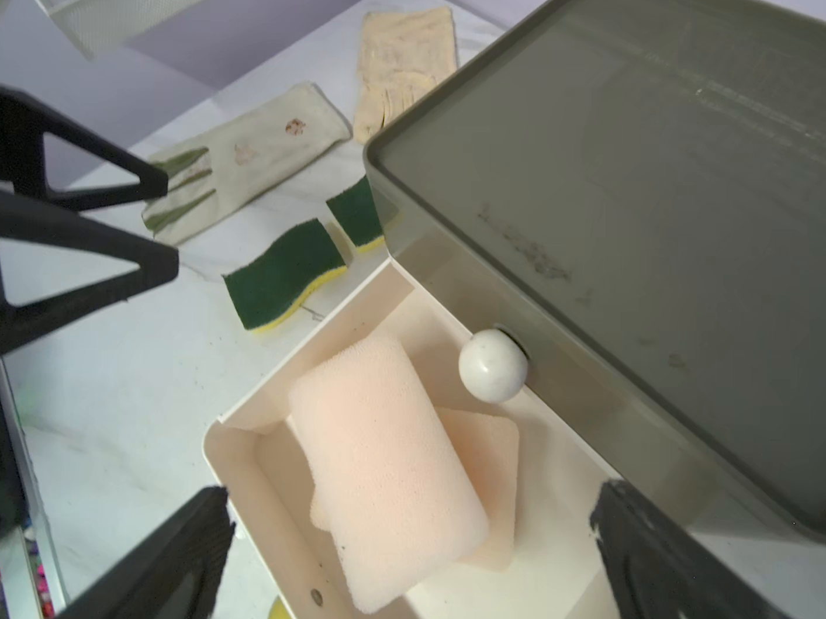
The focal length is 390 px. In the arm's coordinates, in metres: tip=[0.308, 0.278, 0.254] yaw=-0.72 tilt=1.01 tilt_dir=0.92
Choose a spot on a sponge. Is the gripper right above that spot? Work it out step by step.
Sponge: at (384, 460)
Spot straight below the gripper: (434, 521)
Error right in the image ≈ -0.025 m
Error up in the image ≈ 0.025 m
Image right, in the arm's axes = (cos(yaw), sin(yaw)) = (cos(-0.72), sin(-0.72)) = (0.752, -0.659)
Image up, in the arm's axes = (-sin(yaw), cos(yaw)) = (0.659, 0.752)
Move = error right × image right + error up × image up = -0.025 × (0.752, -0.659) + 0.025 × (0.659, 0.752) = (-0.002, 0.035) m
Target = tip + move = (0.308, 0.278) + (-0.002, 0.035) = (0.306, 0.313) m
Length of the move = √((-0.002)² + 0.035²) = 0.035 m
Lined up (within 0.02 m)? 0.035 ≥ 0.02, so no
